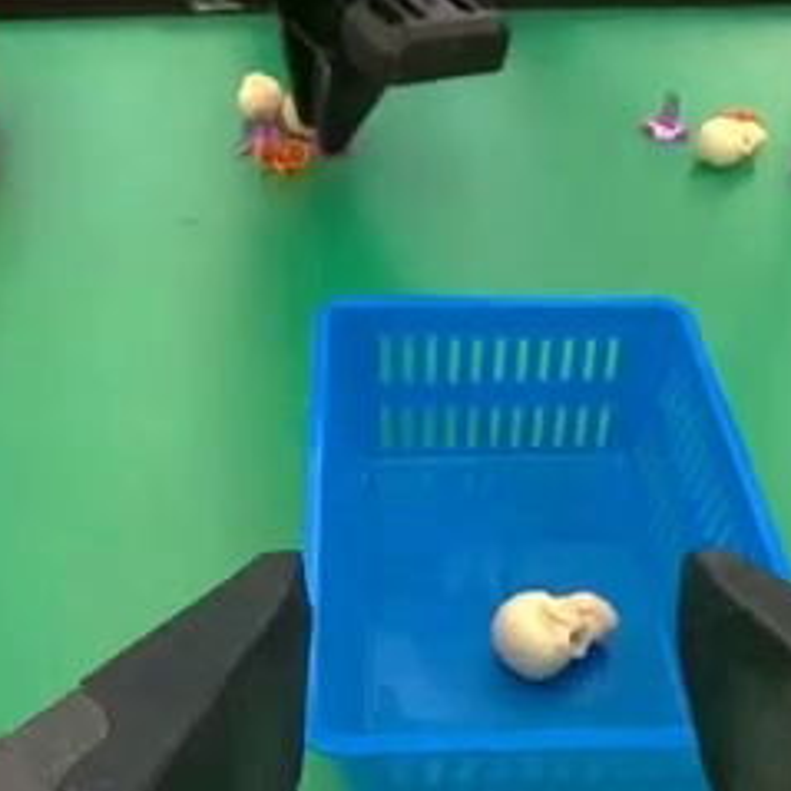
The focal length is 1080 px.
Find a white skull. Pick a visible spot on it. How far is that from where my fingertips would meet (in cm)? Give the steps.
Where the fingertips would meet: pixel (492, 603), depth ≈ 11.0 cm
White skull: pixel (551, 627), depth ≈ 28.2 cm
Ahead = object depth − fingertip depth = 28.2 − 11.0 = 17.2 cm
Right of the fingertips ≈ 3.1 cm
Down from the fingertips ≈ 3.6 cm
Total distance = √(ahead² + right² + down²) = √(17.2² + 3.1² + 3.6²) = 17.8 cm
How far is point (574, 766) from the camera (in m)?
0.228
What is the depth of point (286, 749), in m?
0.093
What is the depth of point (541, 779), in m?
0.234
